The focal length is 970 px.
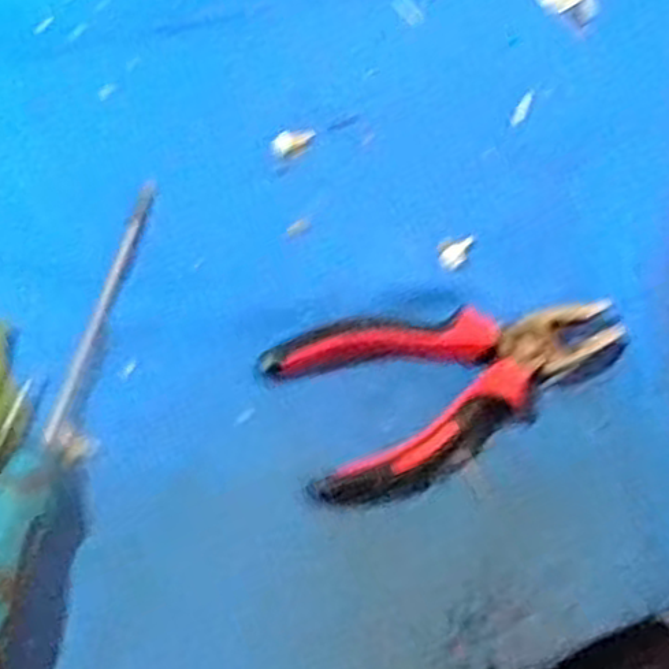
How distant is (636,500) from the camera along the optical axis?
0.431 m

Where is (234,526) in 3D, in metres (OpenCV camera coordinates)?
(-0.042, 0.079, 0.402)

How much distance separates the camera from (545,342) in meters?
0.441

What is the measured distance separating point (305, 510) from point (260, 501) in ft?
0.063

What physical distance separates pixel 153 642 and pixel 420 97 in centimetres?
30.0

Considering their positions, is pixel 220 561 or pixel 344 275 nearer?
pixel 220 561

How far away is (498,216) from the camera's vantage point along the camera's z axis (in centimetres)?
48.1

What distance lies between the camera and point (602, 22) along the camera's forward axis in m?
0.556

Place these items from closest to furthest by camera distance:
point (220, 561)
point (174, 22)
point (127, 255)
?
1. point (220, 561)
2. point (127, 255)
3. point (174, 22)

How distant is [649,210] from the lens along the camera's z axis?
0.499 meters

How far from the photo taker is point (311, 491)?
1.342 feet

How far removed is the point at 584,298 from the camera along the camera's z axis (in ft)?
1.518

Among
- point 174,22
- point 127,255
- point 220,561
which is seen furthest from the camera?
point 174,22

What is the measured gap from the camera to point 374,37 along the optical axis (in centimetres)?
52.4

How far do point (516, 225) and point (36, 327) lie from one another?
0.235 meters

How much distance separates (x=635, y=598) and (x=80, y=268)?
0.904 ft

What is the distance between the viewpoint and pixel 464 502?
1.367ft

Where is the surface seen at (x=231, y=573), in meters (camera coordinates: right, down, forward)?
(-0.042, 0.097, 0.394)

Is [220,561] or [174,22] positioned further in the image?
[174,22]

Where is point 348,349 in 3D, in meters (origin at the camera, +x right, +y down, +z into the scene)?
(0.006, 0.006, 0.432)

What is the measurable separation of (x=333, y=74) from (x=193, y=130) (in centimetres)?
8.3

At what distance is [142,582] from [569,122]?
320 millimetres

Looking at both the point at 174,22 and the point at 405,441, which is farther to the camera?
the point at 174,22
